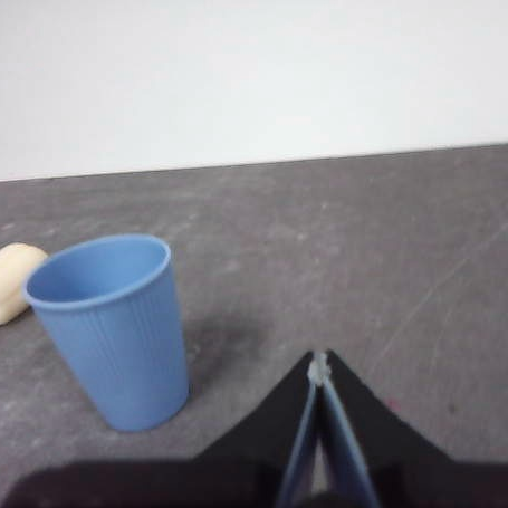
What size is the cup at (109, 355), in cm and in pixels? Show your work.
Physical size ≈ 11.8 cm
Edges: (93, 241), (120, 430)
Apparent size = √((120 - 93)² + (430 - 241)²) = 191 px
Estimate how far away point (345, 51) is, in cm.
69.0
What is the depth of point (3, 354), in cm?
40.9
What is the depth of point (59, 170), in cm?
83.2
